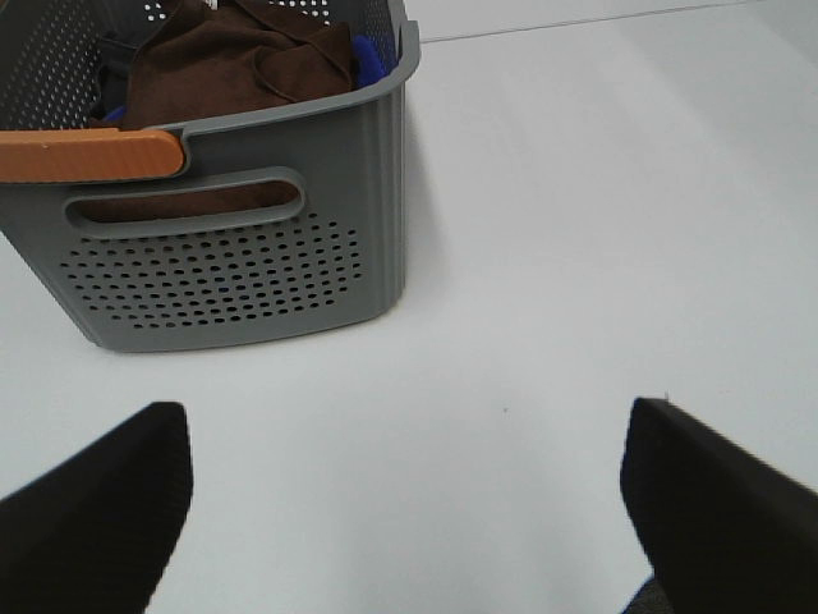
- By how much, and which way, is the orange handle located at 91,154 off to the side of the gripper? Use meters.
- 0.138 m left
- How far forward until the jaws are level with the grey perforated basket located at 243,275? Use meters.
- 0.254 m
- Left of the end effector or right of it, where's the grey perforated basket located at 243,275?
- left
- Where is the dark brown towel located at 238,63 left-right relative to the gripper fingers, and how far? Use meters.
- 0.126 m left
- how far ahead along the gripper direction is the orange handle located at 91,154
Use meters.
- 0.186 m
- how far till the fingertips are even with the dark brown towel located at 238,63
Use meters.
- 0.426 m
